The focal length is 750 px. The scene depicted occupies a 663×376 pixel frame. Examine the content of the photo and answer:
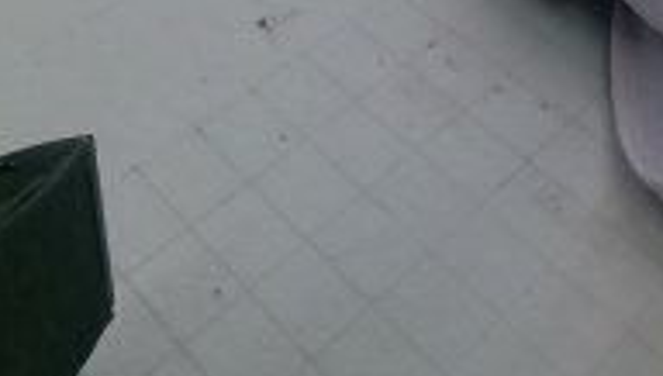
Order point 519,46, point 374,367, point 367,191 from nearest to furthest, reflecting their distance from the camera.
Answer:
point 374,367 < point 367,191 < point 519,46

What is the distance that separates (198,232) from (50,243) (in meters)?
0.108

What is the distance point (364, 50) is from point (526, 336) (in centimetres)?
9.7

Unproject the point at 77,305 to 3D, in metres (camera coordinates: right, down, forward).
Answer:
(-0.030, 0.014, 0.092)

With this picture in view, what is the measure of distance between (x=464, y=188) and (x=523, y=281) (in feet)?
0.097

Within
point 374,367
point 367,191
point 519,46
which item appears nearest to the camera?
point 374,367

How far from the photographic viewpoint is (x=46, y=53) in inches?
8.96

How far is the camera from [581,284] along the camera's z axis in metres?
0.182

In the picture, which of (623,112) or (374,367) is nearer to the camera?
(374,367)

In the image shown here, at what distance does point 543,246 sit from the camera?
7.39 inches

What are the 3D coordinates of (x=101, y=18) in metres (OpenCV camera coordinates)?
(-0.071, -0.053, 0.234)

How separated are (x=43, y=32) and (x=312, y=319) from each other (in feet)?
0.411

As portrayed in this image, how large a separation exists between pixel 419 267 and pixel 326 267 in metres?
0.023

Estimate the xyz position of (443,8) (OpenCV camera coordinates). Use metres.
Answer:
(0.036, -0.057, 0.232)

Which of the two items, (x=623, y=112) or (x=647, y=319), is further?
(x=623, y=112)

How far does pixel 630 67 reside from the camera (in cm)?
21.2

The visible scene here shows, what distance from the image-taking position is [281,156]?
20.5 centimetres

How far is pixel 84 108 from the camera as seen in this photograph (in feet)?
0.709

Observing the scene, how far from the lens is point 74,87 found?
22.0cm

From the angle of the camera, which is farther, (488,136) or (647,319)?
(488,136)

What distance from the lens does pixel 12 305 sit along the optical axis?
0.078 meters

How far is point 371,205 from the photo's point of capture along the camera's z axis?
7.72 inches

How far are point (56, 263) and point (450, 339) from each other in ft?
0.362
